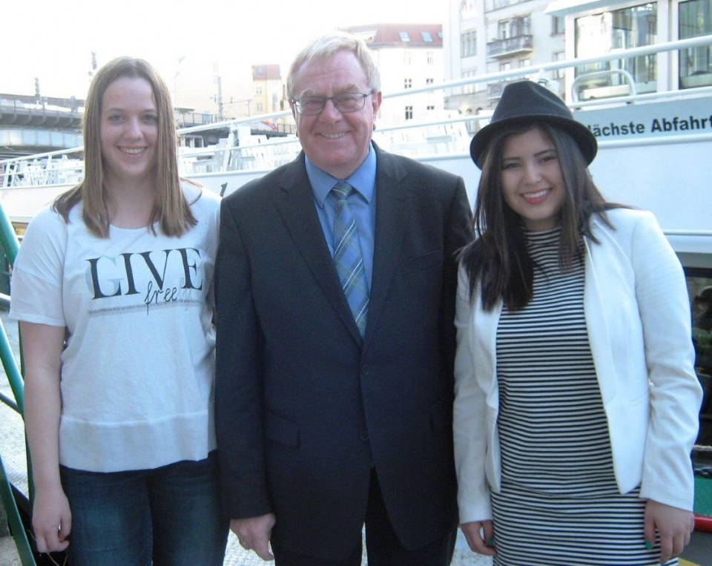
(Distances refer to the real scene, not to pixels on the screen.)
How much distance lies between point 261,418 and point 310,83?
85 cm

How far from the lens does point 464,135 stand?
849 cm

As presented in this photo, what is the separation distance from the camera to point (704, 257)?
4230 mm

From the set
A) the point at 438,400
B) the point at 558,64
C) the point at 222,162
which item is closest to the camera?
the point at 438,400

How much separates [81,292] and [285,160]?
770 centimetres

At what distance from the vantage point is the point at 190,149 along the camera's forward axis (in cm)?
1027

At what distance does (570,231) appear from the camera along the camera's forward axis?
5.32ft

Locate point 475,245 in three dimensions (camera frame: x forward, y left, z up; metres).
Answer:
(1.79, -0.30, 0.09)

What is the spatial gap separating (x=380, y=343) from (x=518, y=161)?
55 centimetres

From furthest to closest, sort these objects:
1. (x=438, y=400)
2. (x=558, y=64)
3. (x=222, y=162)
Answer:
(x=222, y=162), (x=558, y=64), (x=438, y=400)

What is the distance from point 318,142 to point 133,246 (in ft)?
1.71

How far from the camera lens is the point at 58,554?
80.0 inches

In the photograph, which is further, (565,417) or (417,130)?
(417,130)

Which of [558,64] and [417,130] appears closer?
[558,64]

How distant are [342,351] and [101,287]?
23.3 inches

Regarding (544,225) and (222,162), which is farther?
(222,162)

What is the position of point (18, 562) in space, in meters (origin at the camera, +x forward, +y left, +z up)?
(2.42, 1.14, -0.95)

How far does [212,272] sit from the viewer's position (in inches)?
73.2

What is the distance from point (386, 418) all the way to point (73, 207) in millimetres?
930

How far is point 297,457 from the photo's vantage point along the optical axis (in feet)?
5.88

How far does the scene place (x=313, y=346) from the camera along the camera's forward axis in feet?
5.75

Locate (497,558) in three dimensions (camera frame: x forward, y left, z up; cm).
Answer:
(174, -34, -67)

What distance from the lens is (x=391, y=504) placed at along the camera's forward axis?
5.90 feet
